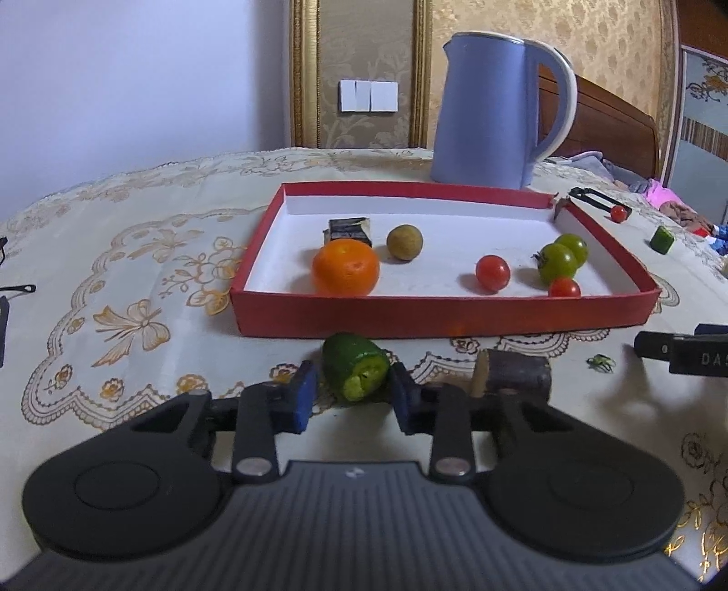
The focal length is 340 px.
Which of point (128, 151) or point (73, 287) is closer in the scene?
point (73, 287)

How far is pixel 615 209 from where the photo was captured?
0.39 metres

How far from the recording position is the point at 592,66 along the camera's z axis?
108.1cm

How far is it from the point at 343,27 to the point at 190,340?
875 millimetres

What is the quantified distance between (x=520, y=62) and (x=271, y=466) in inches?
18.82

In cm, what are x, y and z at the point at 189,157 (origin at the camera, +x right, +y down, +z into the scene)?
(-45.1, -35.7, 80.8)

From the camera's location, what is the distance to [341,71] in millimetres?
763

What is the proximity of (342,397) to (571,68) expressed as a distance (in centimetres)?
45.3

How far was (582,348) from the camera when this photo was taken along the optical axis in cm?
18.7

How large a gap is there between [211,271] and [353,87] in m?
0.76

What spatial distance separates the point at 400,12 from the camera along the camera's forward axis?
2.338 feet

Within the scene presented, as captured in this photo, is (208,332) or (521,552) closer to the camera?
(521,552)

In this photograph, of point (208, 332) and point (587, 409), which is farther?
point (208, 332)

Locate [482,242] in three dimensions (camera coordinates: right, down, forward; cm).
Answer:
(11.9, -4.1, 29.9)

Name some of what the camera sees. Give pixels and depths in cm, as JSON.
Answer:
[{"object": "red tray", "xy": [436, 316], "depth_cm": 18.3}, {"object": "longan", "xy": [403, 242], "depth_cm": 25.3}]

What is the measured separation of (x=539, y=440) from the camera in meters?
0.06

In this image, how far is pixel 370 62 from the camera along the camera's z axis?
0.77m

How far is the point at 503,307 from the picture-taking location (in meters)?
0.18
